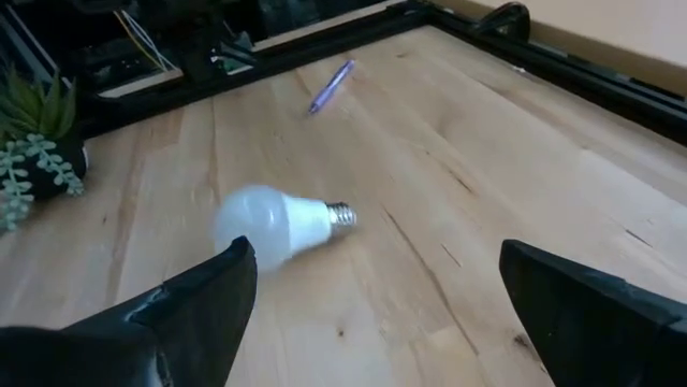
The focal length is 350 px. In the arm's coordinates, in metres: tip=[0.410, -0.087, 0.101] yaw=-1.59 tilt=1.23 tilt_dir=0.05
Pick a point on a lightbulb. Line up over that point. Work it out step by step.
Lightbulb: at (281, 221)
Going straight down, the gripper lands: below the image
Error right in the image ≈ -0.065 m
Error up in the image ≈ 0.085 m
Image right, in the arm's axes = (cos(yaw), sin(yaw)) = (cos(-1.59), sin(-1.59)) = (-0.019, -1.000)
Image up, in the arm's axes = (-sin(yaw), cos(yaw)) = (1.000, -0.019)
Move = error right · image right + error up · image up = -0.065 · (-0.019, -1.000) + 0.085 · (1.000, -0.019) = (0.086, 0.063) m
Goal = tip + move = (0.410, -0.087) + (0.086, 0.063) = (0.496, -0.024) m
Distance to move = √(0.086² + 0.063²) = 0.107 m
Lined up before moving (within 0.02 m)? 0.107 ≥ 0.02, so no
